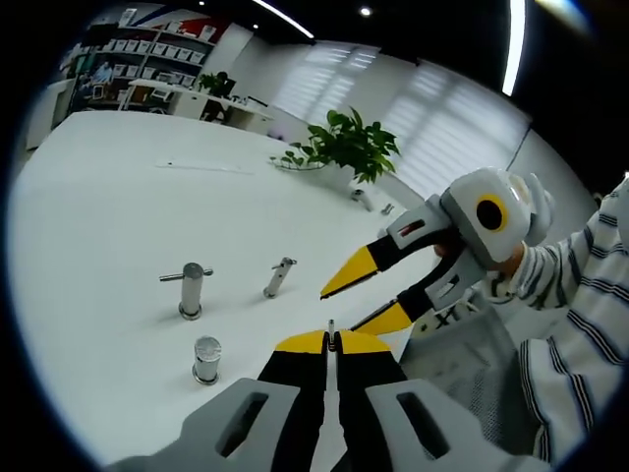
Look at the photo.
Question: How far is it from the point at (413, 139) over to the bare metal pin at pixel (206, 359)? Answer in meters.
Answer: That's roughly 2.693 meters.

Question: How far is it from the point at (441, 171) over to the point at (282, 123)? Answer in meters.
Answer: That's roughly 2.757 meters.

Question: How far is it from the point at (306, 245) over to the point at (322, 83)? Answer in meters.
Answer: That's roughly 3.521 meters.

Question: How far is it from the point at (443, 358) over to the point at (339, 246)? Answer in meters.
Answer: That's roughly 0.331 meters.

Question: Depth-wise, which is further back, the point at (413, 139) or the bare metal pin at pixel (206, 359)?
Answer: The point at (413, 139) sits farther back.

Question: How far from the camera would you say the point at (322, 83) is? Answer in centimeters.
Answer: About 275.3 centimeters from the camera.

